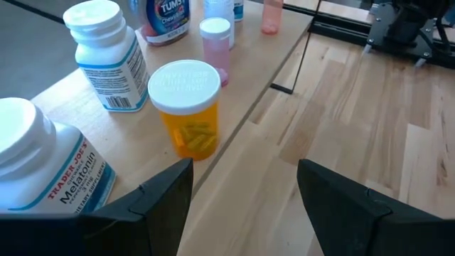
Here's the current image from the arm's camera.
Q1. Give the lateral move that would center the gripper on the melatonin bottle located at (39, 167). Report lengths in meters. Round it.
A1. 0.10 meters to the left.

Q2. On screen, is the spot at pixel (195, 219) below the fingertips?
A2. Yes.

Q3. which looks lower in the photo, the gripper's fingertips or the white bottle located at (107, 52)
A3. In the photo, the gripper's fingertips appear lower than the white bottle located at (107, 52).

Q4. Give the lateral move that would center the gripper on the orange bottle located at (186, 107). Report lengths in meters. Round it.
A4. 0.03 meters to the left.

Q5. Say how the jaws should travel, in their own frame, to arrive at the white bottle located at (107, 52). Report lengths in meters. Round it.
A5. Move 0.10 meters to the left, 0.05 meters up and 0.08 meters forward.

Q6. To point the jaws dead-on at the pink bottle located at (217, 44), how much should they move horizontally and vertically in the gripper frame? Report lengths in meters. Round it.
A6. Aligning the claw with the pink bottle located at (217, 44) in the gripper frame takes 0.02 meters to the left and 0.06 meters up.

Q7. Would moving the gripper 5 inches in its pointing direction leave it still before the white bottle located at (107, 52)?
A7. no

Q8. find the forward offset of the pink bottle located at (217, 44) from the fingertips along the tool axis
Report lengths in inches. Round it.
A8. Around 5 inches forward.

